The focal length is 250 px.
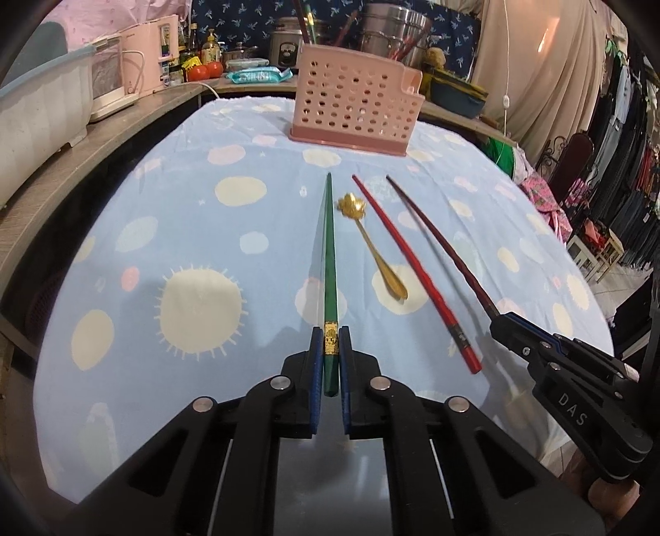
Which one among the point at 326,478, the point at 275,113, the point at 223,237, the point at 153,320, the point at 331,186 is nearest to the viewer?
the point at 326,478

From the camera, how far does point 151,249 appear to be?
0.563ft

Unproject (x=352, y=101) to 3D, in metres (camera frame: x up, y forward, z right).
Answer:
(0.226, 0.292, 0.030)

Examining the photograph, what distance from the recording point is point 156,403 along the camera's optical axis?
10.5 centimetres

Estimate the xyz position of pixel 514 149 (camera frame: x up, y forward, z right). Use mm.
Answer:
(545, 851, 851)

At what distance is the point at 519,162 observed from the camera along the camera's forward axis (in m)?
0.846

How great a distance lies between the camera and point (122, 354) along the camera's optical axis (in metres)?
0.116

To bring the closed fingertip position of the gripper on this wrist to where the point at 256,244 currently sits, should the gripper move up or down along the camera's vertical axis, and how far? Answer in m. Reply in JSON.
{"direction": "up", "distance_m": 0.053}

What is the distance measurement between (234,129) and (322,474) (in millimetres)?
428

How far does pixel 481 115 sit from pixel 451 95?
0.846 ft

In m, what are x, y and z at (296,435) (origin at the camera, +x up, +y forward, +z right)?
(-0.048, 0.061, -0.010)

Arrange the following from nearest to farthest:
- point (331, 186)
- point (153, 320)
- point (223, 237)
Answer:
point (153, 320) < point (223, 237) < point (331, 186)

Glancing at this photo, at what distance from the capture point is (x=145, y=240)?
17.7 centimetres

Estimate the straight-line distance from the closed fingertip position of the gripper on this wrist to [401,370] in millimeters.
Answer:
56

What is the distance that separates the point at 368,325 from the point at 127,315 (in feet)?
0.558

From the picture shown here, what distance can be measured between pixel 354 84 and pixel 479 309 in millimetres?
306

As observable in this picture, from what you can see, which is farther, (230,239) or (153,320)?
(230,239)

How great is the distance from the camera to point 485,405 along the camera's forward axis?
13.1 centimetres

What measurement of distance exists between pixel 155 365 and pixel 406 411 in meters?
0.142

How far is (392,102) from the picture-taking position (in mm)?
296

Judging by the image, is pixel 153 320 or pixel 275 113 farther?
pixel 275 113

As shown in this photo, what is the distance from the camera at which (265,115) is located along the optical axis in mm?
392

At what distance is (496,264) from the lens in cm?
22.8

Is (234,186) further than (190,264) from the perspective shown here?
Yes

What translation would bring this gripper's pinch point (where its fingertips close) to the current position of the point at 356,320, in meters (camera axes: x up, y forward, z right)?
(0.000, 0.035, 0.017)

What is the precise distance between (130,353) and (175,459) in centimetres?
11.7

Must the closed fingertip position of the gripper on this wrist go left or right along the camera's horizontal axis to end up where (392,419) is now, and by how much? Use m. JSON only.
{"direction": "right", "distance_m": 0.017}
